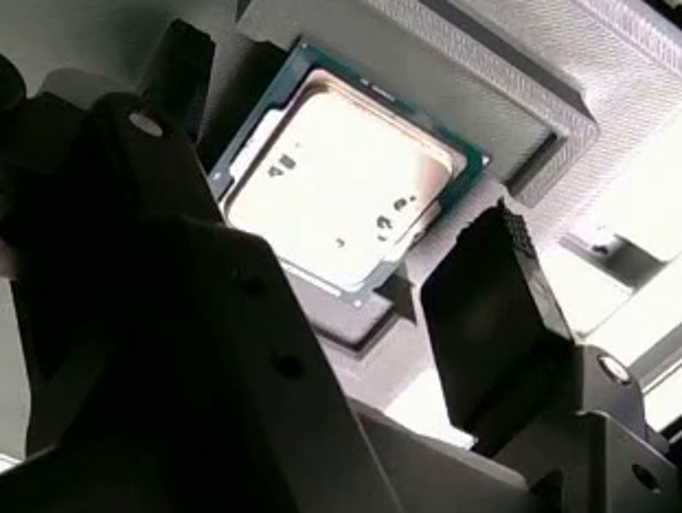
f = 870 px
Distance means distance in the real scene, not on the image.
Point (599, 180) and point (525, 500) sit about 80 mm from each other.
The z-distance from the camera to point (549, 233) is 169 mm.
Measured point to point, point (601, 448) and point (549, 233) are 71 mm apart.
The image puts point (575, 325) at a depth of 192 mm.
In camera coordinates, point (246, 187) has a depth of 143 mm.
